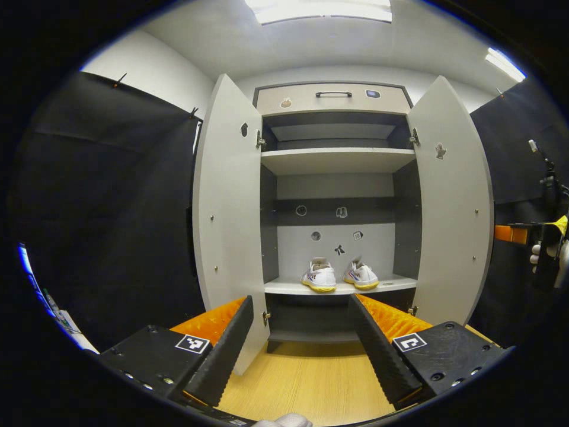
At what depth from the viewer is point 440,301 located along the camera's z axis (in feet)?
0.854

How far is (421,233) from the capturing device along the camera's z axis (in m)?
0.413

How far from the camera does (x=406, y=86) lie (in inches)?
47.74

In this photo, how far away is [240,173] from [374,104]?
0.446m

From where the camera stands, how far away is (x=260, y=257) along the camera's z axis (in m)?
0.479

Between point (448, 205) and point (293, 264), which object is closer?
point (448, 205)

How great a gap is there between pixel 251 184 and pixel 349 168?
0.381 metres

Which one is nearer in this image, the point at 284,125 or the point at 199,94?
the point at 284,125

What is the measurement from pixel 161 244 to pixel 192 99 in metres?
1.496

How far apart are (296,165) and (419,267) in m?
0.519

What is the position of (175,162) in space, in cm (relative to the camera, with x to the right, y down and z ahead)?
(-62.2, -32.0, 90.6)

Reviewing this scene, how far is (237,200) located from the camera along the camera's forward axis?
37.5 cm

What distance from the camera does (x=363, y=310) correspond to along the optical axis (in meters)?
0.107

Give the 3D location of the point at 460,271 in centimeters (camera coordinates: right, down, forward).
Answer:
(31.7, 12.1, 21.8)

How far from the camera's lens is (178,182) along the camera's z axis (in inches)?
36.67

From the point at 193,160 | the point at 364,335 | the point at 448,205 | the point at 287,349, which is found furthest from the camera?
the point at 193,160

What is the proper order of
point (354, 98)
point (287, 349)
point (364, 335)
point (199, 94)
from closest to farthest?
point (364, 335) < point (354, 98) < point (287, 349) < point (199, 94)

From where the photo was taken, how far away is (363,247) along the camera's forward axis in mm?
681

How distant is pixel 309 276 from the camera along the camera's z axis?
493 mm

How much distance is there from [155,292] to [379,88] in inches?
52.38

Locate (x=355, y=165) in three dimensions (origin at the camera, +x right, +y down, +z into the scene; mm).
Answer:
(239, -186, 592)

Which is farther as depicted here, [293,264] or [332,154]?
[293,264]

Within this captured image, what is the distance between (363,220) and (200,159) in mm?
620
